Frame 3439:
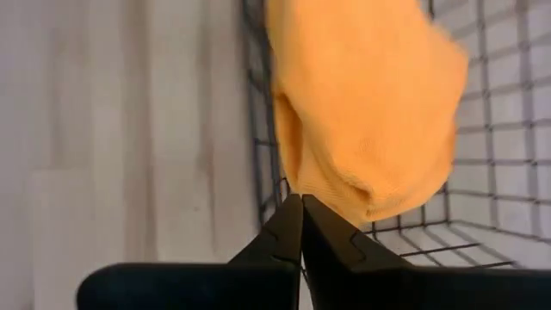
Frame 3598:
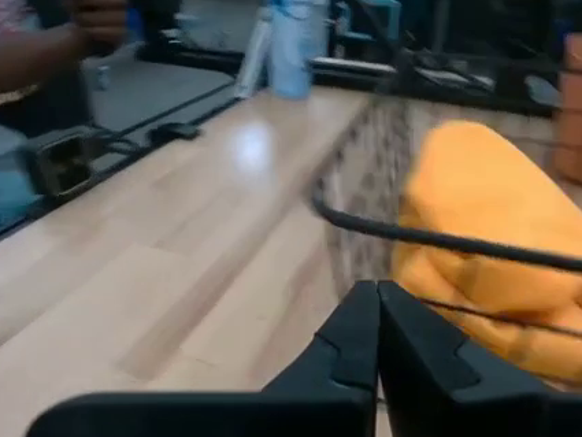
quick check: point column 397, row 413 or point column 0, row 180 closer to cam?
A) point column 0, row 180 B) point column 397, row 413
B) point column 397, row 413

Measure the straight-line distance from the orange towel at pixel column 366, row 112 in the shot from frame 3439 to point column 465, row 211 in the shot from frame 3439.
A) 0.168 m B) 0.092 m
A) 0.168 m

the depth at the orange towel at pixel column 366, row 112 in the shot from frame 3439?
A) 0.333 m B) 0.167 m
B) 0.167 m

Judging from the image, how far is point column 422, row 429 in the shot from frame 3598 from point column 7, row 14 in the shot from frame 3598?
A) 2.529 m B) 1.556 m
A) 2.529 m

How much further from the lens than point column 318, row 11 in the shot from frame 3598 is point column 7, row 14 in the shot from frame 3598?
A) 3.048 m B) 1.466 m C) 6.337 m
B) 1.466 m

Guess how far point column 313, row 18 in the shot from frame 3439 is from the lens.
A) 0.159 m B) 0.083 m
A) 0.159 m

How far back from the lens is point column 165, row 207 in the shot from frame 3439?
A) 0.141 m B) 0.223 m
B) 0.223 m

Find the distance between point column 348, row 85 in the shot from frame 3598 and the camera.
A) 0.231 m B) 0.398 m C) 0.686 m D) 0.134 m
C) 0.686 m

